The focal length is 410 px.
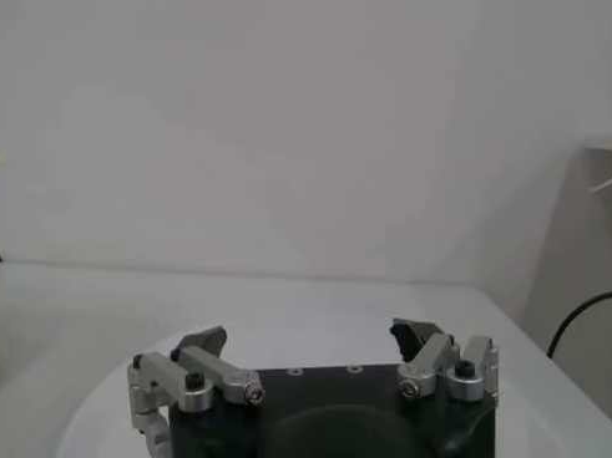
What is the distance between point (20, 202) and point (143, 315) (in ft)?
0.980

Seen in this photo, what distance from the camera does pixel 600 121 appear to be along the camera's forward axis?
0.557 meters

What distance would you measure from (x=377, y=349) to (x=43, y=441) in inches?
11.23

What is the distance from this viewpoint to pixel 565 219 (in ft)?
1.931

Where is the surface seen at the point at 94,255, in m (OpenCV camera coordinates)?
(-0.327, 0.041, 0.616)

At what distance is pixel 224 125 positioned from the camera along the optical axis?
55.8 cm

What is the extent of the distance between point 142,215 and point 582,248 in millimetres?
624

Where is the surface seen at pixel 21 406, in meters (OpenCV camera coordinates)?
(-0.225, 0.140, 0.310)

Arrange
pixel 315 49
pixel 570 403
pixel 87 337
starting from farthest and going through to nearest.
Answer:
pixel 315 49, pixel 87 337, pixel 570 403

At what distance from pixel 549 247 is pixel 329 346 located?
0.396 meters

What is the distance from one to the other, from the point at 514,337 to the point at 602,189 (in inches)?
9.57

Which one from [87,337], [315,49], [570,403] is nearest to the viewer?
[570,403]

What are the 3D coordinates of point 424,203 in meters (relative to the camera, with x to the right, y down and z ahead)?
(0.167, -0.036, 0.589)

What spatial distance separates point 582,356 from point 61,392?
2.159 ft

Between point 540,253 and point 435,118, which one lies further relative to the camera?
point 540,253

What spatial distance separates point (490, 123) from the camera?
0.557 m

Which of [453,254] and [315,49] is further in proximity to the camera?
[453,254]

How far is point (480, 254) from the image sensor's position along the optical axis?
2.004 ft

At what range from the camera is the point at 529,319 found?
0.638 metres

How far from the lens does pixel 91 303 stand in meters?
0.498

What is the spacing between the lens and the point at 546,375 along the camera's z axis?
1.290 ft

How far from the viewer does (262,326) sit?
0.436 m

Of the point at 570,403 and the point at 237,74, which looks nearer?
the point at 570,403
